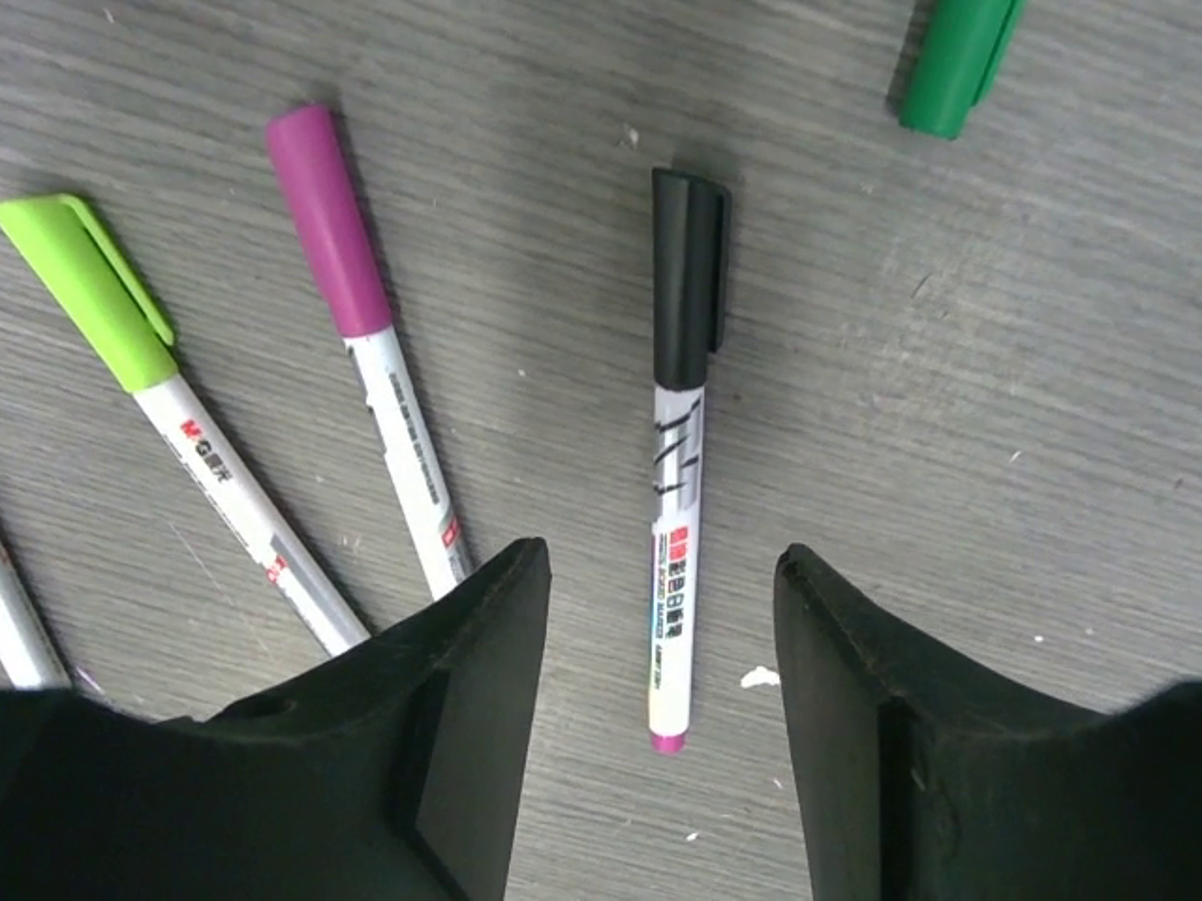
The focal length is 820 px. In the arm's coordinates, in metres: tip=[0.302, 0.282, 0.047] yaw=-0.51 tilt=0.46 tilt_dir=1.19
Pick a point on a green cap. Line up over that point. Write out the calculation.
Green cap: at (53, 229)
Going straight down, the gripper lands at: (664, 498)
Error right in the image: about -0.117 m
Error up in the image: about 0.055 m
Image right, in the arm's axes = (cos(yaw), sin(yaw)) = (cos(-0.51), sin(-0.51)) = (0.873, -0.488)
Image up, in the arm's axes = (-sin(yaw), cos(yaw)) = (0.488, 0.873)
Move = error right * image right + error up * image up = -0.117 * (0.873, -0.488) + 0.055 * (0.488, 0.873) = (-0.075, 0.105) m
Target = tip + move = (0.302, 0.282) + (-0.075, 0.105) = (0.227, 0.387) m
Distance to move = sqrt((-0.075)^2 + 0.105^2) = 0.129 m
Lined up to begin with (within 0.02 m)? 0.129 >= 0.02, so no
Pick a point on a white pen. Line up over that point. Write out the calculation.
White pen: at (690, 198)
Going straight down, the gripper lands at: (664, 498)
Error right in the image: about 0.005 m
Error up in the image: about 0.061 m
Image right, in the arm's axes = (cos(yaw), sin(yaw)) = (cos(-0.51), sin(-0.51)) = (0.873, -0.488)
Image up, in the arm's axes = (-sin(yaw), cos(yaw)) = (0.488, 0.873)
Move = error right * image right + error up * image up = 0.005 * (0.873, -0.488) + 0.061 * (0.488, 0.873) = (0.034, 0.051) m
Target = tip + move = (0.302, 0.282) + (0.034, 0.051) = (0.336, 0.333) m
Distance to move = sqrt(0.034^2 + 0.051^2) = 0.061 m
Lined up to begin with (within 0.02 m)? 0.061 >= 0.02, so no
